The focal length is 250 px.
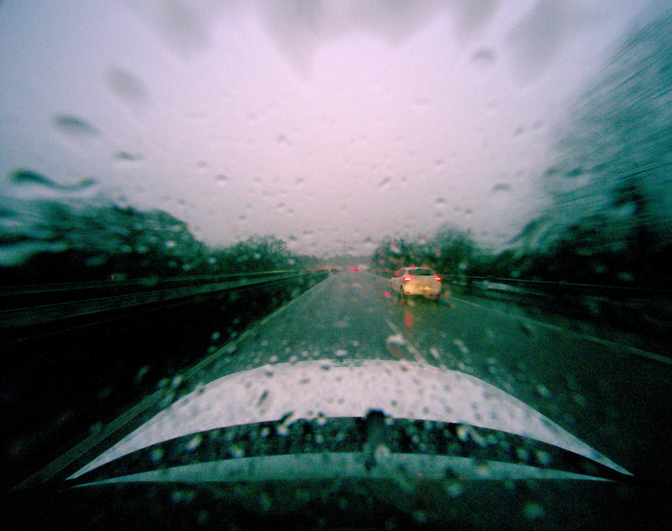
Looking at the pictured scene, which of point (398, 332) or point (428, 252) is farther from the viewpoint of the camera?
point (428, 252)

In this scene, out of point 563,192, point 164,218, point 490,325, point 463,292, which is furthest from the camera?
point 164,218

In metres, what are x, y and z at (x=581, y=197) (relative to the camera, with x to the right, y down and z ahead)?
(11.99, -3.29, 12.53)

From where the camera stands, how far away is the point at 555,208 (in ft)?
53.8

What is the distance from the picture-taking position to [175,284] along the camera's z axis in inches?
224

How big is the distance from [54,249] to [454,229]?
136 ft

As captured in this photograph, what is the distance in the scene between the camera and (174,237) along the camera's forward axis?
2964cm

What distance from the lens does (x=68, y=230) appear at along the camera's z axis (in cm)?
1949

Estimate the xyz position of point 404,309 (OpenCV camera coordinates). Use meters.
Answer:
(2.56, 1.80, 10.06)

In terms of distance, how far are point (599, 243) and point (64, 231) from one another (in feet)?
115

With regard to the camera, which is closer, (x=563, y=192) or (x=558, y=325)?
(x=558, y=325)

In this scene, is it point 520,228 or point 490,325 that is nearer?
point 490,325

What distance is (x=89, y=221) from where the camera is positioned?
66.6 feet

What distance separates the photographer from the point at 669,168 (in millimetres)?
11277

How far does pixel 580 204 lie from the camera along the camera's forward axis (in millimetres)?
12185

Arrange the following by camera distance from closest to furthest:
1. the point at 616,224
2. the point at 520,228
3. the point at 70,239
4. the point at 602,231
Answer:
1. the point at 616,224
2. the point at 602,231
3. the point at 520,228
4. the point at 70,239

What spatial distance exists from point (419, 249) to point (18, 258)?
2363cm

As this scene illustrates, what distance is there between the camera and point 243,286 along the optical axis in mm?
10161

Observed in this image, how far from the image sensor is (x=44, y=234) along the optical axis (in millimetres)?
17722

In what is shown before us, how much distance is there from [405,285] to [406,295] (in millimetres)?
588

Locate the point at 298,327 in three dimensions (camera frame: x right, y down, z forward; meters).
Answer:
(-1.07, 1.56, 6.27)

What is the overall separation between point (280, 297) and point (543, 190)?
16.0m

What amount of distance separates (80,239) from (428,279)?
995 inches
